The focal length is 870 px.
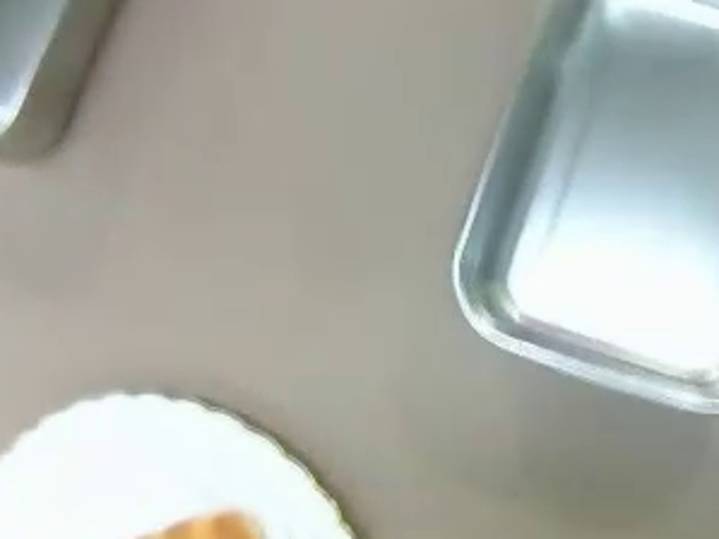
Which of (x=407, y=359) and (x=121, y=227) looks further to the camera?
(x=121, y=227)

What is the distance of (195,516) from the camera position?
376 millimetres

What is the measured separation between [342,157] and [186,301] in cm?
9.8

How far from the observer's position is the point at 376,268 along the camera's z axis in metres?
0.377

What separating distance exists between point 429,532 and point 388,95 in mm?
193

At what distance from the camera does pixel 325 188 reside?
0.387 meters

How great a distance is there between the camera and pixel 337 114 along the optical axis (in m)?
0.390

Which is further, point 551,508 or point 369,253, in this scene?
point 369,253

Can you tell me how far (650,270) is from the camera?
1.136 feet

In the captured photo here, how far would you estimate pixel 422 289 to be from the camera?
371mm

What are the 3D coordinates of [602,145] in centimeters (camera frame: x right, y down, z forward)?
(10.2, -5.4, 35.6)

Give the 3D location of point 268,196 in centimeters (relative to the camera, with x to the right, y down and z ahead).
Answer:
(-4.2, -3.3, 39.4)

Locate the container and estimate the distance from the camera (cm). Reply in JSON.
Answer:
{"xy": [672, 155], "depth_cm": 34.9}

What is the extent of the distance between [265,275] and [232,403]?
5.9 cm

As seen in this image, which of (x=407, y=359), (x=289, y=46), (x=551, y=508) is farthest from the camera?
(x=289, y=46)

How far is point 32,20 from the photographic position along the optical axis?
1.434 feet

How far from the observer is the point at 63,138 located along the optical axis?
427mm

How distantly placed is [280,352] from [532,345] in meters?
0.123
